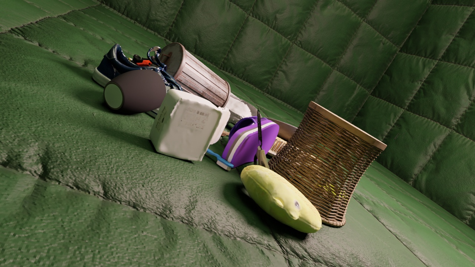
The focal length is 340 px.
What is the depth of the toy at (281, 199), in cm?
59.0
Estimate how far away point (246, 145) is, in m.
0.76
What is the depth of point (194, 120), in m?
0.58
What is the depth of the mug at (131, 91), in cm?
66.7
